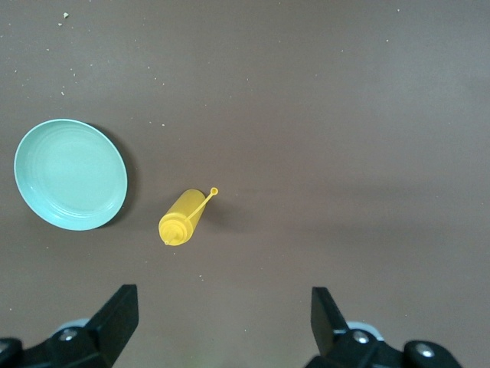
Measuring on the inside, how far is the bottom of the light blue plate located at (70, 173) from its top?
20 millimeters
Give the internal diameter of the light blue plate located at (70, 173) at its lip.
187 millimeters
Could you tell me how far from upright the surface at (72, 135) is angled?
77°
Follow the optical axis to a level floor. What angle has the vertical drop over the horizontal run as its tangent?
77°
